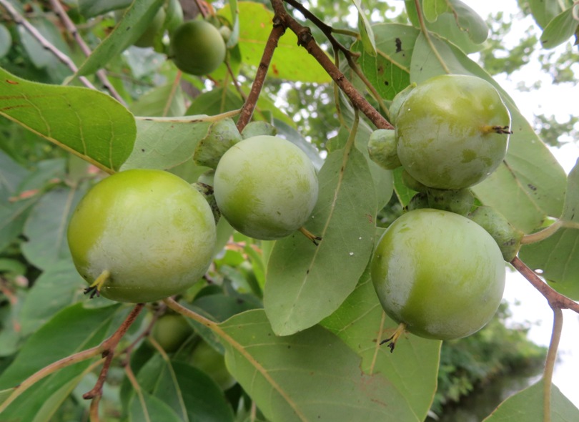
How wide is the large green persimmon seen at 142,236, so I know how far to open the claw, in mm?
Probably around 36 mm.
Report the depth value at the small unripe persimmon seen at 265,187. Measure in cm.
Approximately 17.1 cm.
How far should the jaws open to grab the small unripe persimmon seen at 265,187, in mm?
28 mm or so.
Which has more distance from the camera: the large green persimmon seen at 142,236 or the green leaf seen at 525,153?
The green leaf is more distant.
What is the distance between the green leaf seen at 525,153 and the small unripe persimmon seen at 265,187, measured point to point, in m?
I'd say 0.103 m.
